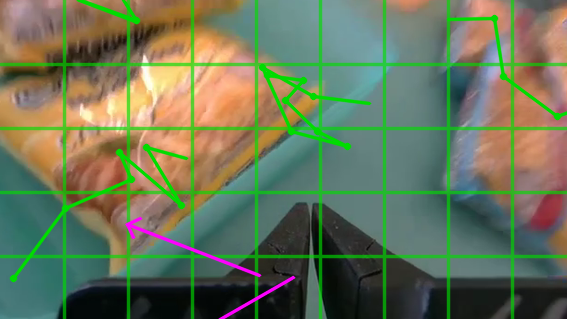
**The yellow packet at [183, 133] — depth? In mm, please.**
around 142 millimeters

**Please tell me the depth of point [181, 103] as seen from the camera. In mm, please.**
around 150 millimeters

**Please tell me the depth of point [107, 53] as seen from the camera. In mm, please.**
around 161 millimeters

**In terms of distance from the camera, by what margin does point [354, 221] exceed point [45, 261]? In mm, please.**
around 47 millimeters

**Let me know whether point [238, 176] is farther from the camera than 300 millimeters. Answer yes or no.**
no

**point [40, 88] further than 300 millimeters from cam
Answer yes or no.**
no

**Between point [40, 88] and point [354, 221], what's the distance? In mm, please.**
around 178 millimeters

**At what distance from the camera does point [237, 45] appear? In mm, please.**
around 185 millimeters

